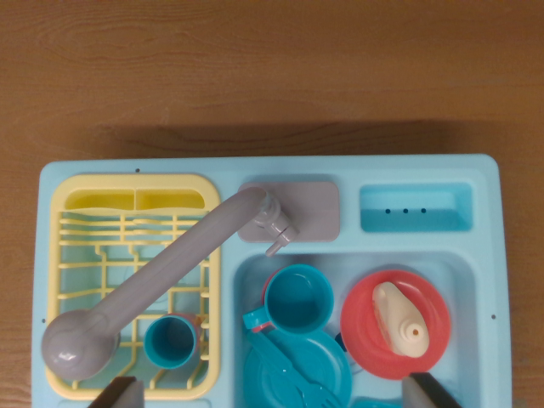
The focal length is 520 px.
Give me the range from the camera to the cream detergent bottle. I need it in cm. Leave out the unit.
Answer: 39.6
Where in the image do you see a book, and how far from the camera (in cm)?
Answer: Not in frame.
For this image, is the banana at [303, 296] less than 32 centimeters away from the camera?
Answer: Can't see any banana.
distance camera the yellow drying rack at [85, 246]
I need it in cm. Leave out the unit.
Answer: 47.1
Find the red plate. Give the pixel, then the depth in cm.
Answer: [365, 336], 47.6 centimeters
Locate a grey faucet and estimate the distance from the camera (cm).
Answer: [161, 276], 25.3 centimeters
